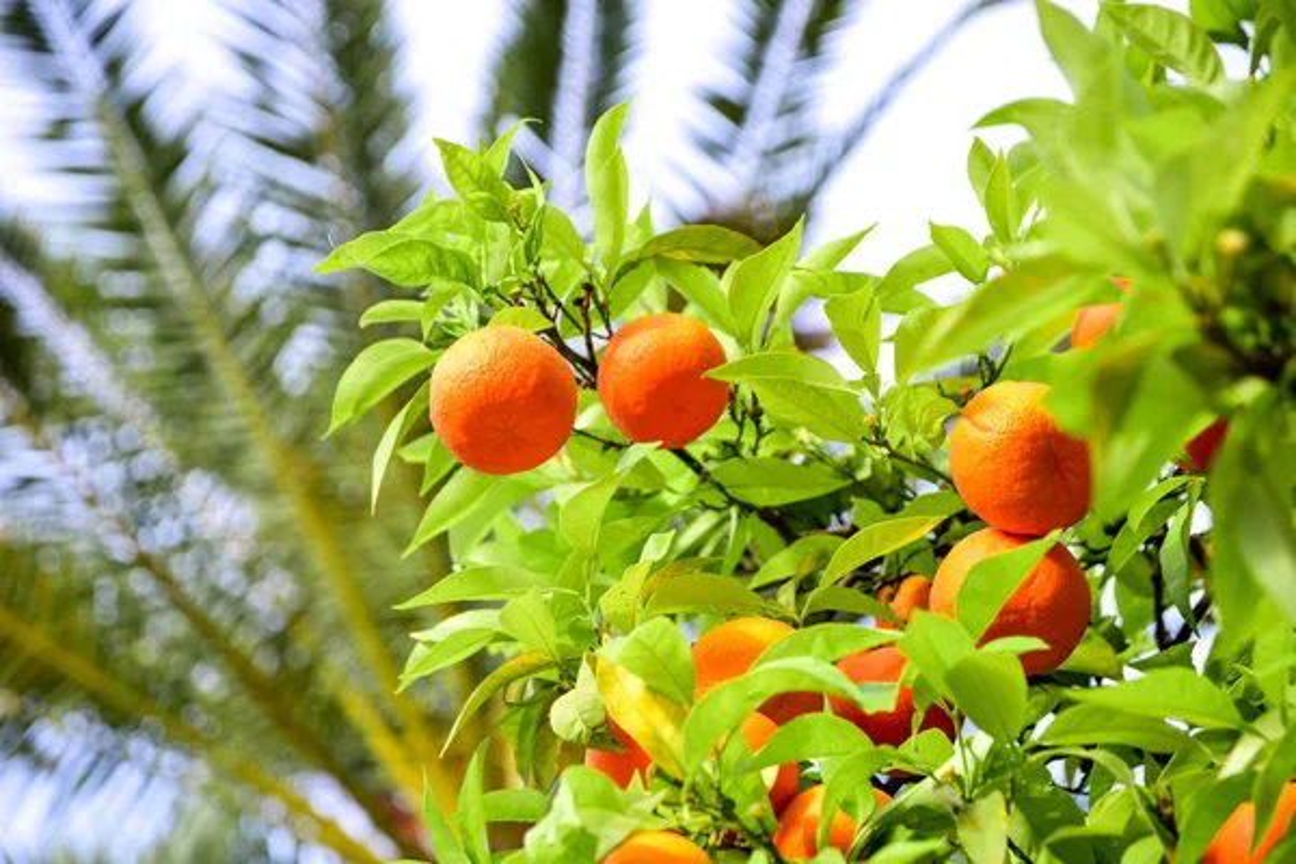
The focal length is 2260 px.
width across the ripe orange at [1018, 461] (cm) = 7.2
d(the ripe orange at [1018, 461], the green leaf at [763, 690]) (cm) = 17.7
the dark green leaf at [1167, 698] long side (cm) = 7.0
